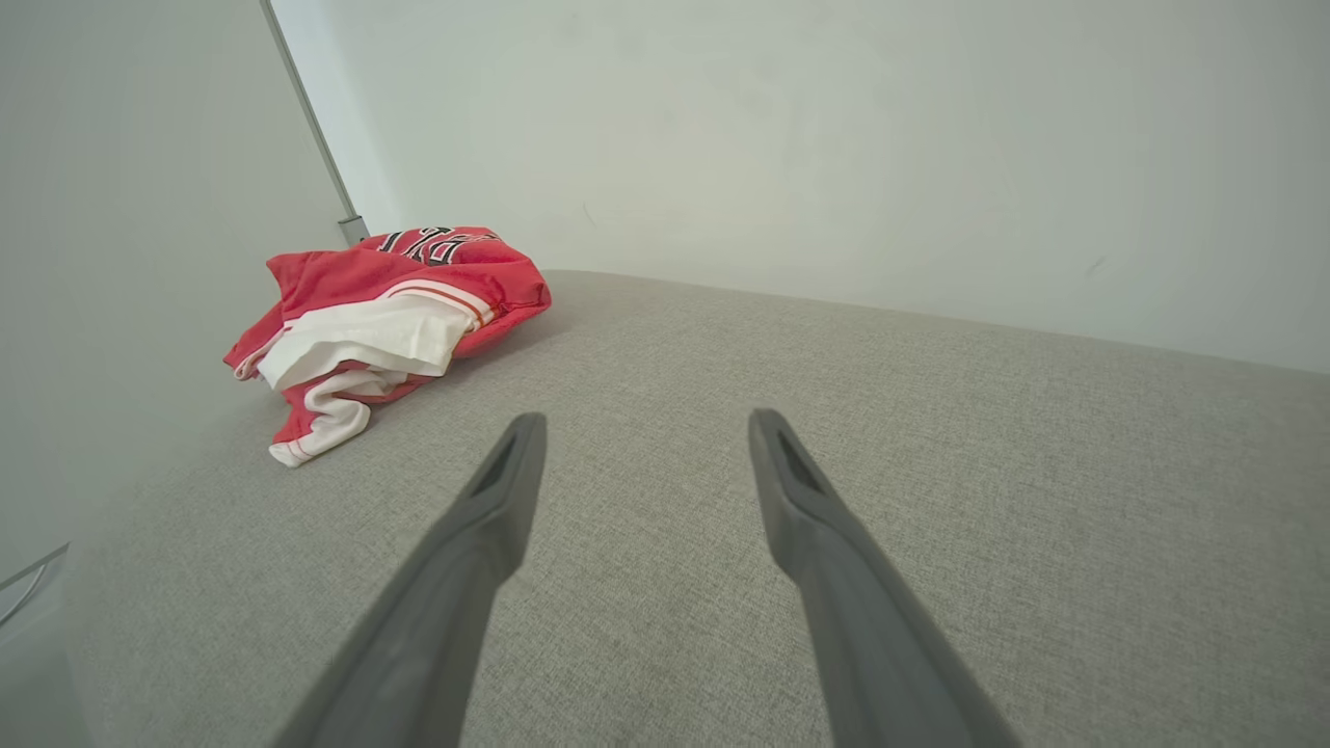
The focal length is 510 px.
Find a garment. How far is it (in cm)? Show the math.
Pixel: (395, 304)
Edge pixels: (264, 379), (488, 230)
Apparent size = sqrt((488 - 264)^2 + (379 - 230)^2) = 269 px
Physical size ≈ 19.0 cm
Depth = focal length * physical size / apparent size = 510 * 19.0 / 269 = 36.0 cm
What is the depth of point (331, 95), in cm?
88.1
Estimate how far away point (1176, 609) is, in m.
0.154
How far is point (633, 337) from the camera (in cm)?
37.8
